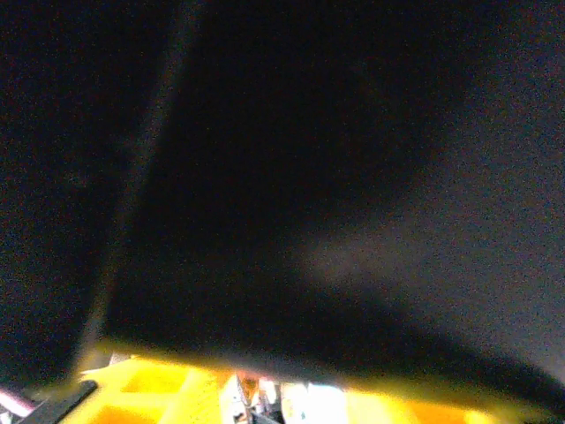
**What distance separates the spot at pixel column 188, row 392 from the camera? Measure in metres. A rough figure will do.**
0.06

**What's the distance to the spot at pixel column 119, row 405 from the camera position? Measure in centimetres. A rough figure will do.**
6

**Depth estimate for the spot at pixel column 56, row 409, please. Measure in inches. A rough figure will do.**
2

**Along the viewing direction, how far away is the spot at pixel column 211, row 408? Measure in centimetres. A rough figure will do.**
7

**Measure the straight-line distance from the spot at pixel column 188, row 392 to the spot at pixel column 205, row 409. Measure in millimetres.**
4

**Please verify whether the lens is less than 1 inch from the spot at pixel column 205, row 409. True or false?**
false

